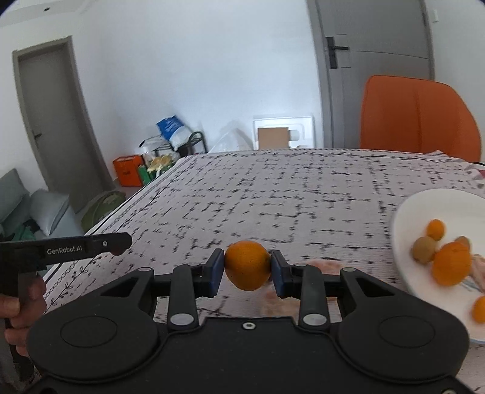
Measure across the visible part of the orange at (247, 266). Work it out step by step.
Actual size ≈ 3.0 cm
Endpoints: (247, 240), (247, 290)
Size in the image = 290 - 240 = 50 px
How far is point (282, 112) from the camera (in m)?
1.599
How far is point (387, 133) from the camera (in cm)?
54.3
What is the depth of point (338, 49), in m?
1.188
